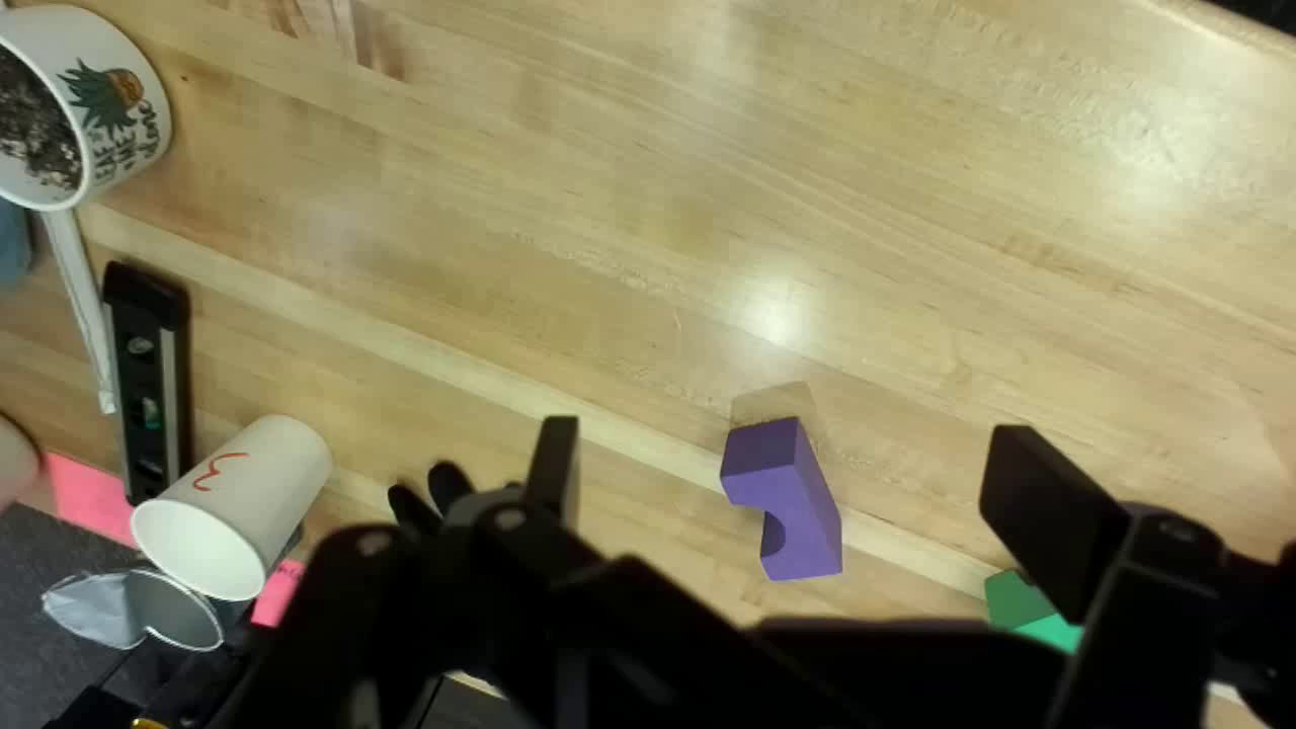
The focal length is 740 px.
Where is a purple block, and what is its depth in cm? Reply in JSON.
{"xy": [785, 502], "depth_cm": 35.7}
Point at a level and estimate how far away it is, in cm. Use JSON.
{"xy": [148, 380], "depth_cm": 44.6}
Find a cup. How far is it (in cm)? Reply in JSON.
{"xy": [257, 475], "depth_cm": 43.6}
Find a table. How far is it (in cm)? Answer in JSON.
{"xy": [505, 274], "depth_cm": 37.0}
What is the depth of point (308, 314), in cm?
41.6
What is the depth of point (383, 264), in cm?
38.3
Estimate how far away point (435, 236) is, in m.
0.366
